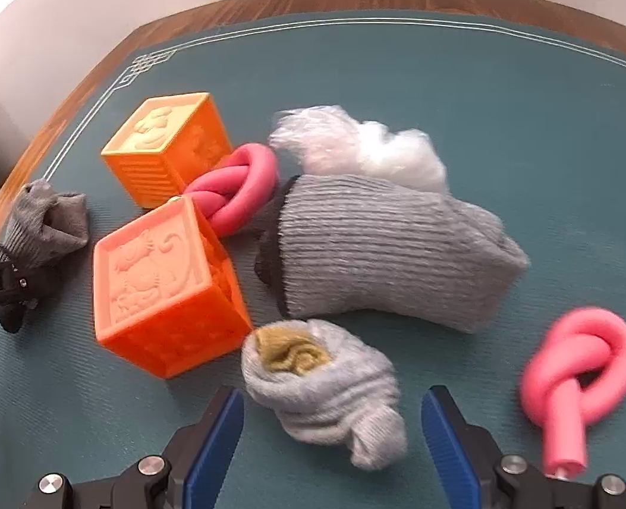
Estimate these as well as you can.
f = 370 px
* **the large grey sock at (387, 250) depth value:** 4.9 inches.
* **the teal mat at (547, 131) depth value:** 8.3 inches.
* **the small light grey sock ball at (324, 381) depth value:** 4.5 inches.
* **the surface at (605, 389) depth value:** 4.1 inches.
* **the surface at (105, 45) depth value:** 22.8 inches.
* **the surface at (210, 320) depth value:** 5.4 inches.
